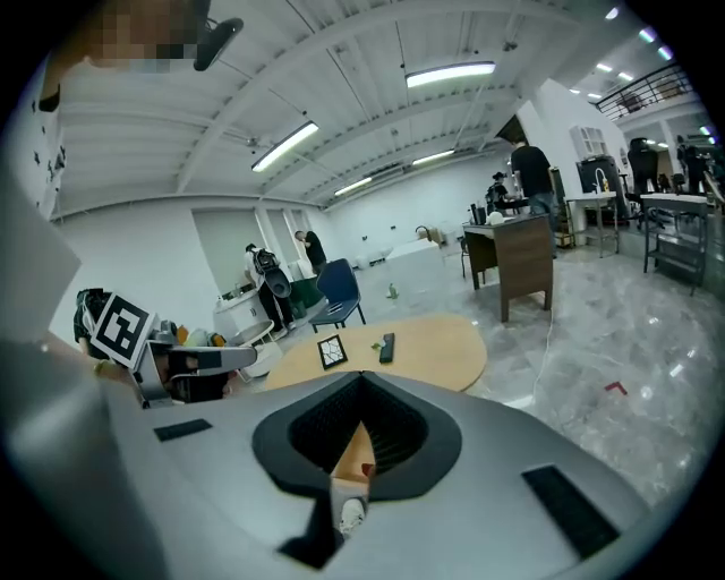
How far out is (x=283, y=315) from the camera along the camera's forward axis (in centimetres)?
264.5

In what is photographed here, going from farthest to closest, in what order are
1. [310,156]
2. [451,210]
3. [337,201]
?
[337,201] > [451,210] > [310,156]

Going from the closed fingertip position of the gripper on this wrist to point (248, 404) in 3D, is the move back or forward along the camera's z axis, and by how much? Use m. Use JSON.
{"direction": "back", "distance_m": 0.049}

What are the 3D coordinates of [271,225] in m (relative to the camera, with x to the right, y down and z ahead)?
(-2.149, -1.505, 3.691)

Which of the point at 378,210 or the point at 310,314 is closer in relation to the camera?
the point at 310,314

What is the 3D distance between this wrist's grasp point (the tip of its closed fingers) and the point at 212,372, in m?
0.169

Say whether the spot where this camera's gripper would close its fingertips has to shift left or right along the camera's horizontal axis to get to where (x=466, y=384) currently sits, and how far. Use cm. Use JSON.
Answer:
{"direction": "right", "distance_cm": 30.4}

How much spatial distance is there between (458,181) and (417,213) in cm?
163.1

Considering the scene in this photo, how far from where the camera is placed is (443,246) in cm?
491.8

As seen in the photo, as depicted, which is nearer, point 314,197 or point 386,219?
point 314,197

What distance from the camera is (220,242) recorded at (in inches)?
101.96

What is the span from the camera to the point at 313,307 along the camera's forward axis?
3.435 m

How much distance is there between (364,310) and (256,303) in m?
1.675

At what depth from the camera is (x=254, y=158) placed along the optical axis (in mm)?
2188

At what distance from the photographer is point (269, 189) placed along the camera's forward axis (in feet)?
10.741

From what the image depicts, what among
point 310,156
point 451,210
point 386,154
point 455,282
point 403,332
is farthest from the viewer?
point 451,210

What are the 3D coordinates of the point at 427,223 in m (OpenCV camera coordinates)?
(2.131, -2.063, 5.023)

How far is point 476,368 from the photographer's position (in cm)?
42.8

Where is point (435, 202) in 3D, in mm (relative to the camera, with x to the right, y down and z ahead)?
(2336, -2694, 4731)

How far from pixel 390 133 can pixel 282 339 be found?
442.8 cm

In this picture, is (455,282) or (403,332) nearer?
(403,332)

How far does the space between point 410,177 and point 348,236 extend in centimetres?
282.5

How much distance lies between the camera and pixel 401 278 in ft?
7.893

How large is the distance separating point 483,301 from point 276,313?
279.7 centimetres

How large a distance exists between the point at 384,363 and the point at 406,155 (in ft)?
16.056

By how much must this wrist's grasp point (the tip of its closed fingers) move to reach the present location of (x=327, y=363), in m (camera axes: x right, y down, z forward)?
(-0.135, 0.272, 0.593)

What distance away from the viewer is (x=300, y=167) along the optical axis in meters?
2.908
